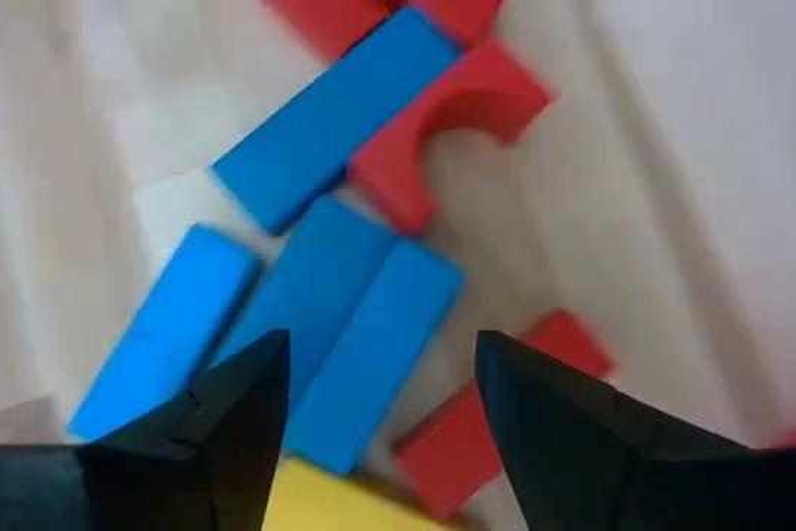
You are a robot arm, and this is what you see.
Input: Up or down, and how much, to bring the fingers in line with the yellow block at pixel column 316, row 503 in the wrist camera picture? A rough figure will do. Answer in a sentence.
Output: On the wrist cam picture, the yellow block at pixel column 316, row 503 is away from where the fingers aim, vertically, by 6cm down.
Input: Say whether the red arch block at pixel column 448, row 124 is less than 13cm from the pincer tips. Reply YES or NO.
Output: YES.
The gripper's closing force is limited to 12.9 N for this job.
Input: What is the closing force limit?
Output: The closing force limit is 12.9 N.
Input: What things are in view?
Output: Blue, red and yellow blocks, including a red arch, lie on a pale surface behind two black gripper fingers.
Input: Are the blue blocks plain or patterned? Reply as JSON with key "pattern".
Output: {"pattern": "plain"}
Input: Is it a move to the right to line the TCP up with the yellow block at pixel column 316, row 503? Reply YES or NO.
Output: NO.
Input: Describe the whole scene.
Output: Several blue and red blocks are scattered on a pale beige surface, with part of a yellow block at the bottom. One red block has an arch cut out of it. Two black gripper fingers reach in from the lower edge, and the picture is a little blurry.
